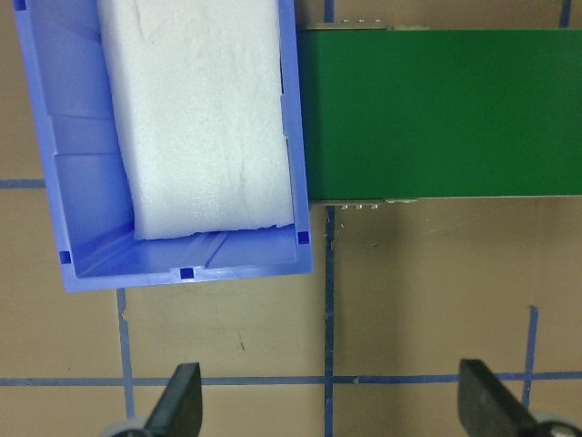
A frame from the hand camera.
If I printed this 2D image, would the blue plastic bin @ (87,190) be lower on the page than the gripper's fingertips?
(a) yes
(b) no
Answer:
(b) no
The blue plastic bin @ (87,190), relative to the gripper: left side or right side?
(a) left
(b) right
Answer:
(a) left
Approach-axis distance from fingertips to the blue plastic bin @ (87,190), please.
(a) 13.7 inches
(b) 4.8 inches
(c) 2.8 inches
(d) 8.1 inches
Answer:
(d) 8.1 inches
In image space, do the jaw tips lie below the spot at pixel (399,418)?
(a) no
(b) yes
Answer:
(a) no
